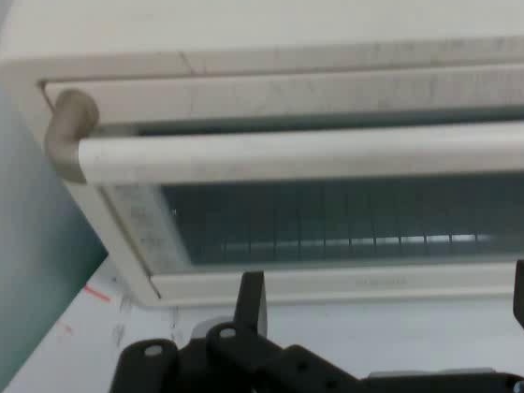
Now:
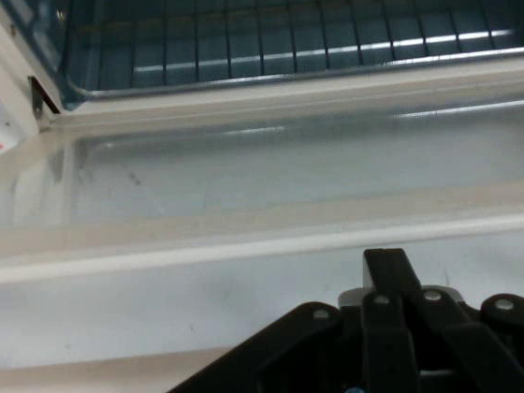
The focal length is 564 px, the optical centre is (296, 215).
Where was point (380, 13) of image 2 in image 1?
[418, 213]
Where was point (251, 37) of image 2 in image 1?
[317, 225]
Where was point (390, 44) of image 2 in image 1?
[426, 240]
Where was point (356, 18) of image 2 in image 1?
[399, 215]
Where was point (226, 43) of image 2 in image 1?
[298, 228]
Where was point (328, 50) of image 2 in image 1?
[376, 240]
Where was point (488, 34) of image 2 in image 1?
[504, 238]
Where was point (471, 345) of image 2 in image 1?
on the gripper
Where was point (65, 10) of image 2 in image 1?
[180, 203]
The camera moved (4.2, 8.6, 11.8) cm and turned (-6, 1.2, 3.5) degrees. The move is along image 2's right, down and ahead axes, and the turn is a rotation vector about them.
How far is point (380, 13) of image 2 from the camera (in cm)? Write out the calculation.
In image 1: (418, 213)
Lens distortion: small
Corrected for the turn = (418, 213) rotated by (6, -1.2, -3.5) degrees = (404, 147)
Disparity in y = 147 - 13 = 134 px
Pixels from centre = 147 - 215 = -68 px
Depth = (focal length × move down - pixels from centre × move ahead) / disparity = (564 × 8.6 - (-68) × 11.8) / 134 = (4850.4 - (-802.4)) / 134 = 5652.8 / 134 = 42.2 cm
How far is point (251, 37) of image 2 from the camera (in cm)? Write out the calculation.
In image 1: (317, 225)
Lens distortion: small
Corrected for the turn = (317, 225) rotated by (6, -1.2, -3.5) degrees = (304, 165)
Disparity in y = 165 - 37 = 128 px
Pixels from centre = 165 - 215 = -50 px
Depth = (focal length × move down - pixels from centre × move ahead) / disparity = (564 × 8.6 - (-50) × 11.8) / 128 = (4850.4 - (-590)) / 128 = 5440.4 / 128 = 42.5 cm
